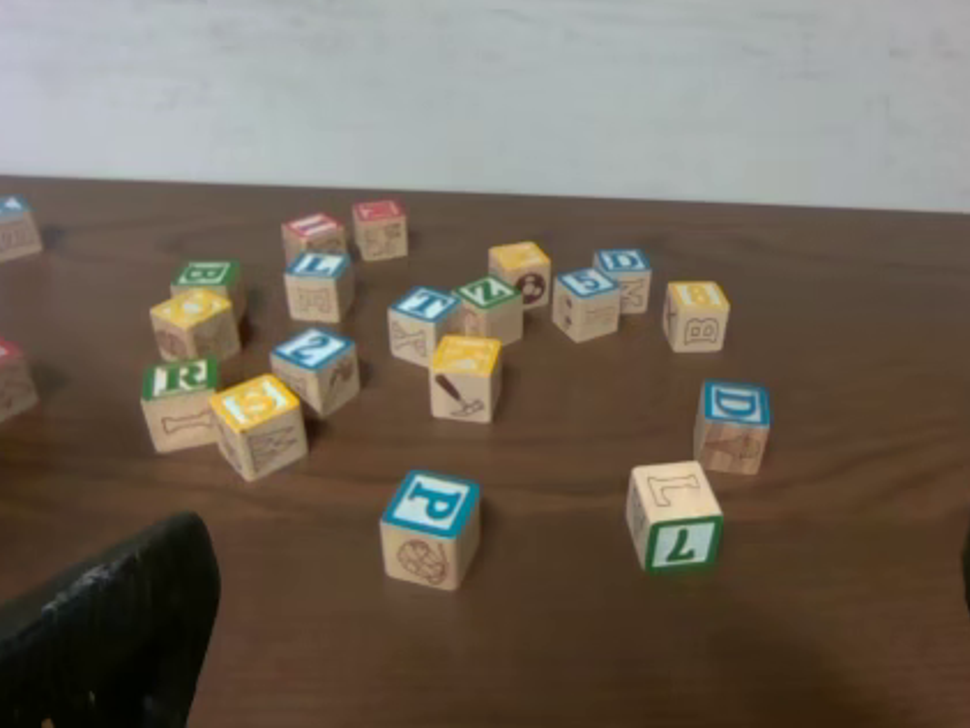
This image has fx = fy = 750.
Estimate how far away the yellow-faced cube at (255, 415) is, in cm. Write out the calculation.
True size ≈ 4.1 cm
Edge pixels: (242, 383), (277, 468)
Apparent size = √((277 - 242)² + (468 - 383)²) = 92 px
Depth = focal length × true size / apparent size = 750 × 4.1 / 92 = 33.4 cm
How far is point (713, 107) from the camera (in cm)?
59.9
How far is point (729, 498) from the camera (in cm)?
33.7
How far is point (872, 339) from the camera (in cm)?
46.2
